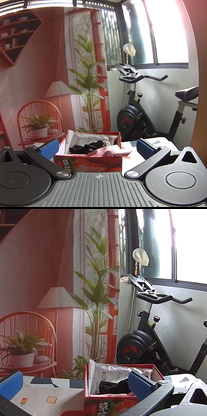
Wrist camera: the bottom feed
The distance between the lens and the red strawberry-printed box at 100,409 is 18 inches.
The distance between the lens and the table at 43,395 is 23 inches.
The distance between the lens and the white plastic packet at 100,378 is 24 inches.
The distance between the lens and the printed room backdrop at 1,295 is 28 inches.
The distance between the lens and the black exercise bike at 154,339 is 51 inches.
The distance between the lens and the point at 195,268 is 54 inches.
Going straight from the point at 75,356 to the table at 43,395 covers 19 inches.
